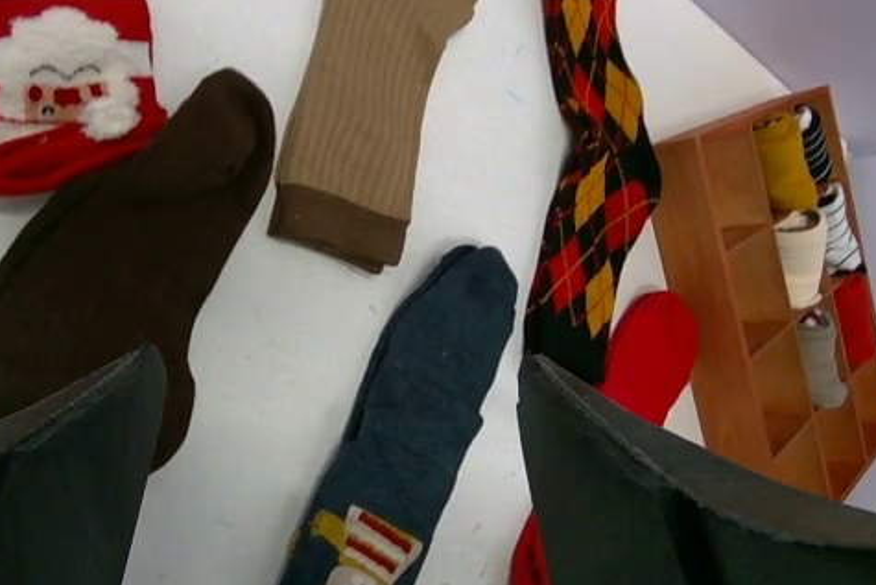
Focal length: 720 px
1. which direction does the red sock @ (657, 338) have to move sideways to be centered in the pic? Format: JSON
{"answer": "left"}
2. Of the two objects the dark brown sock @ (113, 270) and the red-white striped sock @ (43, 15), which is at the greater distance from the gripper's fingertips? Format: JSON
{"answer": "red-white striped sock"}
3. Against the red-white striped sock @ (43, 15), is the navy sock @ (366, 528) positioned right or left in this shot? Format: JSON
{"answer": "right"}
